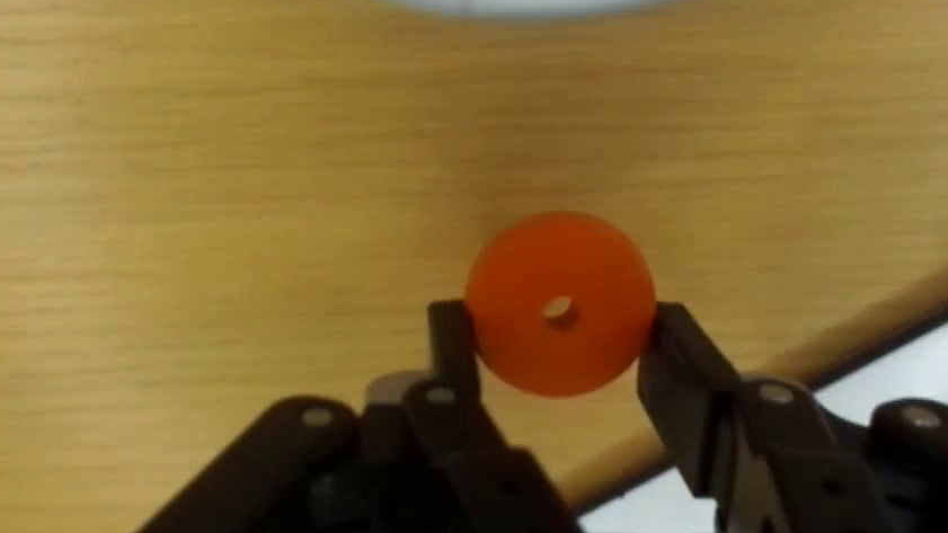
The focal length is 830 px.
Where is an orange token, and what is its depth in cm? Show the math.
Position in the image: (558, 284)
Edges: (536, 216), (587, 391)
Apparent size = √((587 - 536)² + (391 - 216)²) = 182 px
True size ≈ 3.5 cm
Distance from the camera = focal length · true size / apparent size = 830 · 3.5 / 182 = 16.0 cm
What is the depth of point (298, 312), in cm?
19.2
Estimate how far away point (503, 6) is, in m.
0.069
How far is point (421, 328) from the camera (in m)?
0.193
